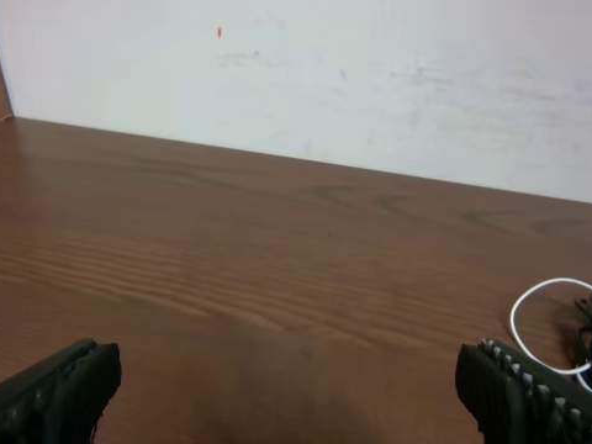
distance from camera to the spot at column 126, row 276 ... 354 mm
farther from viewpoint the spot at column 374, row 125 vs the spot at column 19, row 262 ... the spot at column 374, row 125
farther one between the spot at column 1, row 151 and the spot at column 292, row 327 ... the spot at column 1, row 151
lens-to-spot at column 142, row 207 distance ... 454 mm
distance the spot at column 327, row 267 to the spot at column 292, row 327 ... 91 mm
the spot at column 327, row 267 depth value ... 397 mm
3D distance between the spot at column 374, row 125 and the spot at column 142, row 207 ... 334 mm
